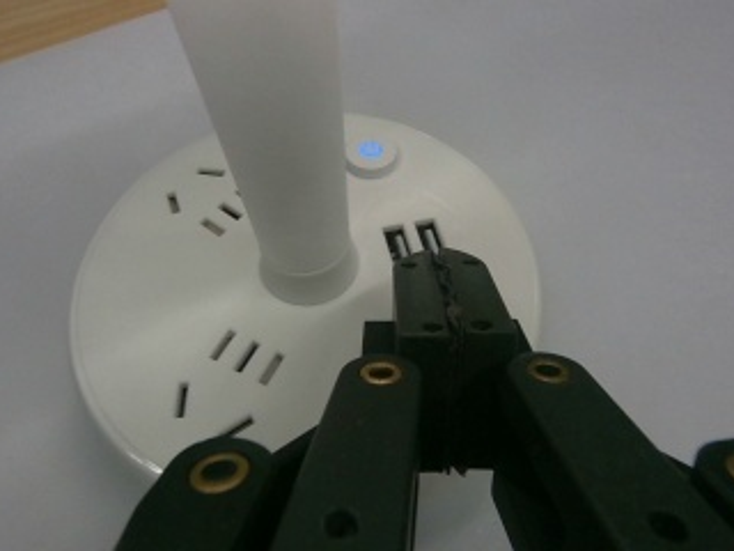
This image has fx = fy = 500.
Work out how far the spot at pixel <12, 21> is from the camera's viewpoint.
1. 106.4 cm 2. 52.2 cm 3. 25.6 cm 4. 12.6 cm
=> 3. 25.6 cm
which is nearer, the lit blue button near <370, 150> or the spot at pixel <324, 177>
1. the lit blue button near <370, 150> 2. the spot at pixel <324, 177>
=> 2. the spot at pixel <324, 177>
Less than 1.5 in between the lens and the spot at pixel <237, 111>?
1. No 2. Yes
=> 1. No
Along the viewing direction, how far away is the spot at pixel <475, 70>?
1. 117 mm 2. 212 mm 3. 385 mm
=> 2. 212 mm
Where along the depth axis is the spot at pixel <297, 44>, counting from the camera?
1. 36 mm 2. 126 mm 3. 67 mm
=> 3. 67 mm
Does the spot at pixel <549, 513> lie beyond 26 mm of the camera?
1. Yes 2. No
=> 1. Yes
